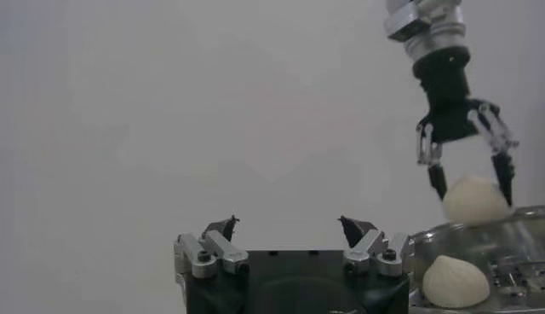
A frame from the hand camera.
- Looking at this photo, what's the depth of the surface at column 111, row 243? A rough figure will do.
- Depth: 56 cm.
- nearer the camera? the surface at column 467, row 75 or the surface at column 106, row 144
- Pretty sure it's the surface at column 106, row 144.
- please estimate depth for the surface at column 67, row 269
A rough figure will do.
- The surface at column 67, row 269 sits about 54 cm away.
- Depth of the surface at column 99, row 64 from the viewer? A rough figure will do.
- Its depth is about 57 cm.
